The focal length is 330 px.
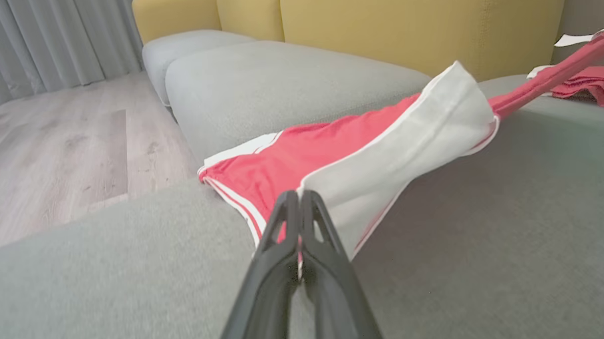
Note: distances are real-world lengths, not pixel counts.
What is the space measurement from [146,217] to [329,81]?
1.746 feet

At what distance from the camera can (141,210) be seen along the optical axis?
1.170 ft

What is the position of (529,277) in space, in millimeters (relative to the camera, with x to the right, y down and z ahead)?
(155, 74, 217)

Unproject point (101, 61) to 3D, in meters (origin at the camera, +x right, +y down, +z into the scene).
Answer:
(-1.921, -1.042, 3.078)

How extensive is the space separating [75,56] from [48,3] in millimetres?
468

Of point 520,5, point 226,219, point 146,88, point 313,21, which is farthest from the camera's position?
point 146,88

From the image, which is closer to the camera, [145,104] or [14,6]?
[145,104]

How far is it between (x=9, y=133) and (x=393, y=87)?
2427mm

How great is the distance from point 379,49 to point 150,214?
88.3cm

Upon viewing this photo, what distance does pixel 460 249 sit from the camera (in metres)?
0.241

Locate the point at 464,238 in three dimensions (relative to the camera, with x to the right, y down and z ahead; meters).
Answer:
(0.126, 0.054, 0.250)

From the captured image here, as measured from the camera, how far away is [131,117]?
1.963 m

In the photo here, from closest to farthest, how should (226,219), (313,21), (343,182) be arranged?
(343,182) < (226,219) < (313,21)

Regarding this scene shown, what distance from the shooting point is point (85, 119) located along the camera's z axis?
80.58 inches

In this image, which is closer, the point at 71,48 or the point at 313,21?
the point at 313,21

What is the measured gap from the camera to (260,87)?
774 mm

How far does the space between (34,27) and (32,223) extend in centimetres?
266.3

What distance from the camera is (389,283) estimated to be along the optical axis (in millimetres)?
224

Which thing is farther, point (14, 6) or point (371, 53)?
point (14, 6)

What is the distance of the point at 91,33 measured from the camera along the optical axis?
2963 millimetres

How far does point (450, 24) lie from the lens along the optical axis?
2.503 ft

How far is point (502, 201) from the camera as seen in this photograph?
0.921 feet

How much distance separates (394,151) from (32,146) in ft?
7.119
